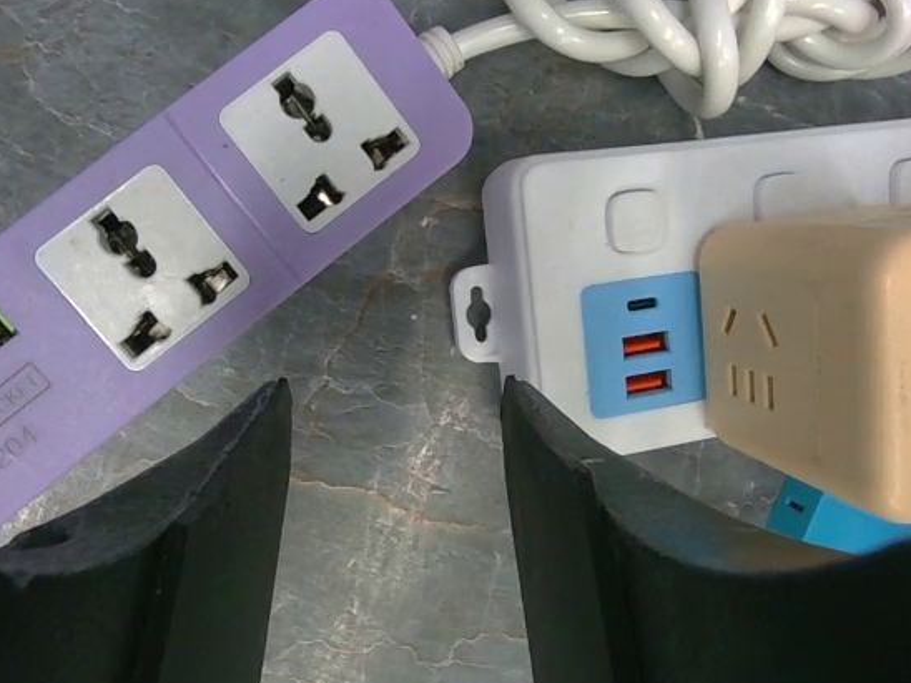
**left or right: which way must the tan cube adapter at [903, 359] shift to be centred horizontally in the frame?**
Left

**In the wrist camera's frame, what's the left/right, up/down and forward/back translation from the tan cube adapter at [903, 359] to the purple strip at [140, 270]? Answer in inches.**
Left by 5.8 in, up by 0.7 in, forward by 1.2 in

